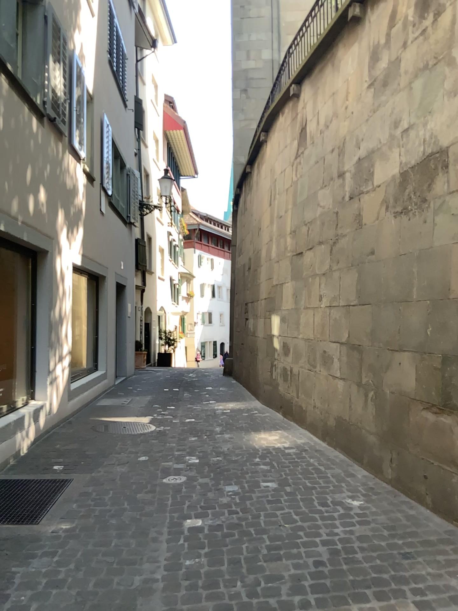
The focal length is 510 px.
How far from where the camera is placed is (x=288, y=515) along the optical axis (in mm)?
3238

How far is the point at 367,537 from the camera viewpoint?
290cm

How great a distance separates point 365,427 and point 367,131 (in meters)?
2.55

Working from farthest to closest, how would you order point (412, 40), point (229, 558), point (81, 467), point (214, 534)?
point (81, 467) → point (412, 40) → point (214, 534) → point (229, 558)

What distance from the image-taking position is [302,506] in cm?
339

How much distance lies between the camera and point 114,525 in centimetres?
319

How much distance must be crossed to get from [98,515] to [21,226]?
277 centimetres

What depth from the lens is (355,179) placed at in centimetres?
465

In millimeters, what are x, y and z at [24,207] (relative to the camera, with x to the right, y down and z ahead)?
(-1969, -917, 4855)

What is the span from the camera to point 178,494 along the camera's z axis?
12.1 feet

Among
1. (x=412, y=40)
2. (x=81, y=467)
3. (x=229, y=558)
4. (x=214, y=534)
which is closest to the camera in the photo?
(x=229, y=558)

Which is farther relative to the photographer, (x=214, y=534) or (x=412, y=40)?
(x=412, y=40)

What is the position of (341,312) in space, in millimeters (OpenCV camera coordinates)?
(1062, 85, 4855)

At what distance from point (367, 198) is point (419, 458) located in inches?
85.5

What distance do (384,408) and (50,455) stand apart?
9.90ft

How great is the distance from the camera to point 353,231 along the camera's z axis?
4668mm

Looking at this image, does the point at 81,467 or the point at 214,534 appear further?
the point at 81,467

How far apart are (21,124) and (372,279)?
3.56 meters

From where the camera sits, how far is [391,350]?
3863 millimetres

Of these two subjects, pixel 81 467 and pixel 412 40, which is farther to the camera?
pixel 81 467

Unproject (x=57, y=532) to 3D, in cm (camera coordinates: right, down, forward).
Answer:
(-106, 140, 311)

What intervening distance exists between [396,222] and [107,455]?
3253mm

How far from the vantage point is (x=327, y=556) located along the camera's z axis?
2.69 m
